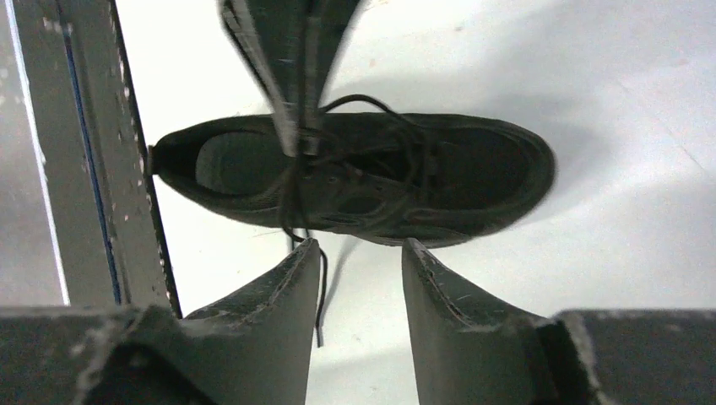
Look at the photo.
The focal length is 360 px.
- Point 51,272: more than 9.5in from the lens or not? (Y/N)
- Y
- Which has more distance from the camera: point 113,145 or point 557,283?
- Point 113,145
- Is point 127,342 more in the foreground than point 381,239? (Y/N)
- Y
